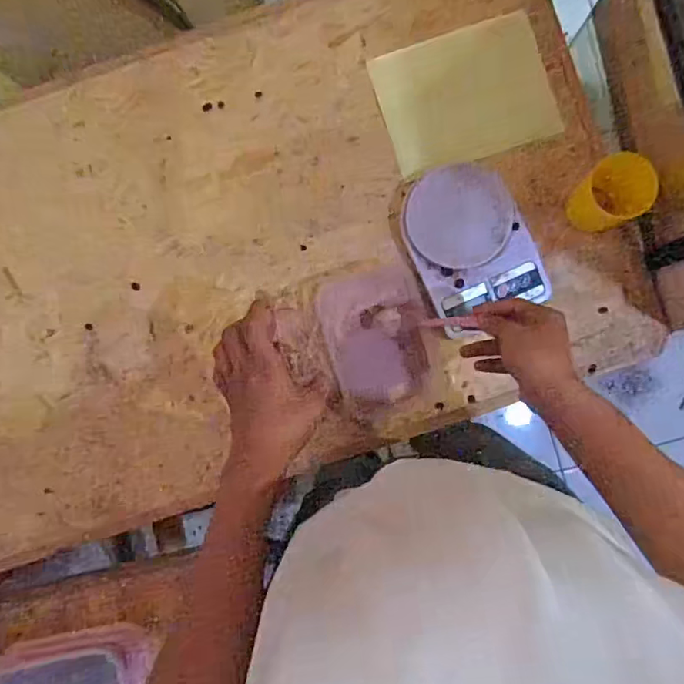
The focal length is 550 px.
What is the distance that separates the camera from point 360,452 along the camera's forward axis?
2.213 feet

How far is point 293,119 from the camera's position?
0.716 meters

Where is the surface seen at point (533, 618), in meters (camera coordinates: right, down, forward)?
(0.089, 0.128, 0.254)

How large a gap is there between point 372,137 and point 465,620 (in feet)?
1.936

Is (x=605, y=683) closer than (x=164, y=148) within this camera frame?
Yes

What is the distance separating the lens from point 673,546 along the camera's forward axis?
1.319ft

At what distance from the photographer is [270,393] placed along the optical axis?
0.482 metres

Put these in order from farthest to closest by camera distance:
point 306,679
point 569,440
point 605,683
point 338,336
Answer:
point 338,336, point 569,440, point 306,679, point 605,683

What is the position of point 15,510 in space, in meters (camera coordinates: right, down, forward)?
(-0.428, 0.220, 0.715)

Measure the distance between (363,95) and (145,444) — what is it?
53.0 centimetres

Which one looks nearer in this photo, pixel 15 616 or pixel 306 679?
pixel 306 679

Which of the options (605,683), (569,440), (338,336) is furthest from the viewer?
(338,336)

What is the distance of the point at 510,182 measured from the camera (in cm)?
65.6

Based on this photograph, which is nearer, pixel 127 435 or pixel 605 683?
pixel 605 683

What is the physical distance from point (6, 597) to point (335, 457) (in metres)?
0.455

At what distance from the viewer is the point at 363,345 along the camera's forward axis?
0.671 meters

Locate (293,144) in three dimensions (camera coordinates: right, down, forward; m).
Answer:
(-0.064, -0.258, 0.714)

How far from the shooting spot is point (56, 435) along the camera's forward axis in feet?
2.330

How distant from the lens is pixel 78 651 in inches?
25.94

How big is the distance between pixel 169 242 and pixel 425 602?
56.3cm

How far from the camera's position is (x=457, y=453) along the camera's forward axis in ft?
2.242

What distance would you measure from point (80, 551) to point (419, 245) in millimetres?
581

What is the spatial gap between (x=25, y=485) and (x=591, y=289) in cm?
76.3
